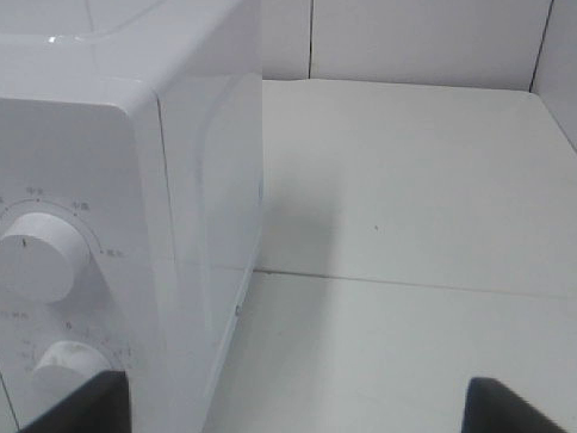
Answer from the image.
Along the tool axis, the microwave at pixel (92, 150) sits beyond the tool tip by 15 centimeters.
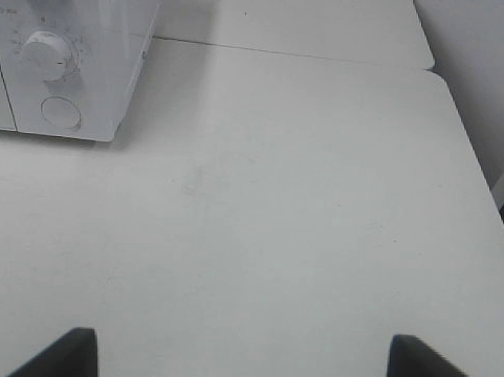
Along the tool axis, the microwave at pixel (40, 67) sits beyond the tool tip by 36 centimeters.
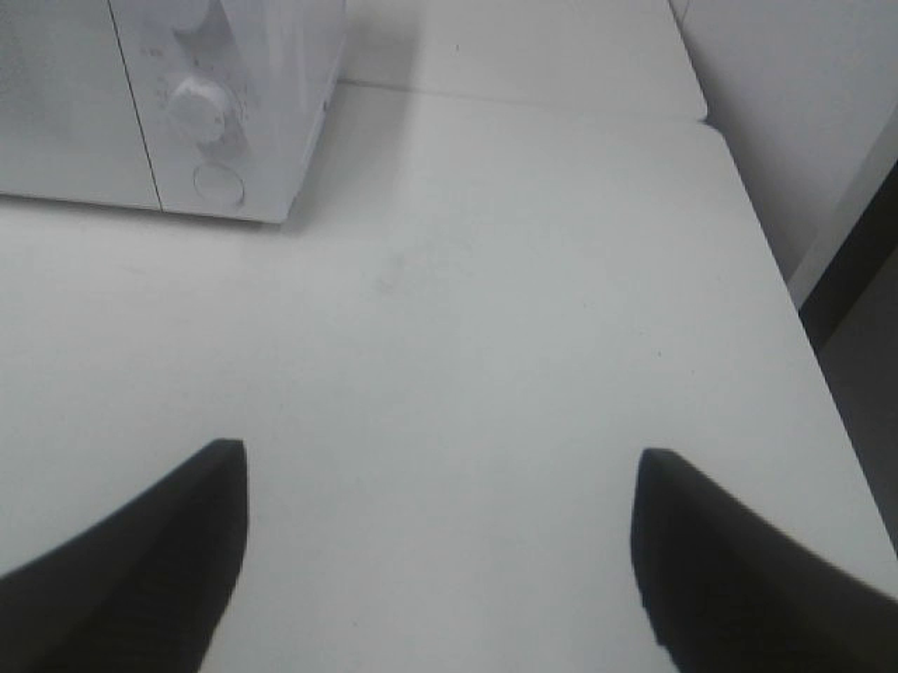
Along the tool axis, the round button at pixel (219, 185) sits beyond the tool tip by 41 centimeters.
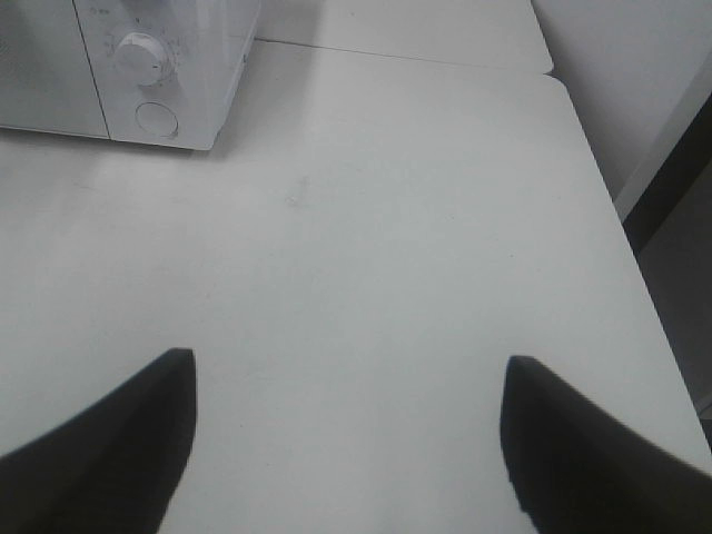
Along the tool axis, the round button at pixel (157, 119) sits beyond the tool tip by 40 centimeters.
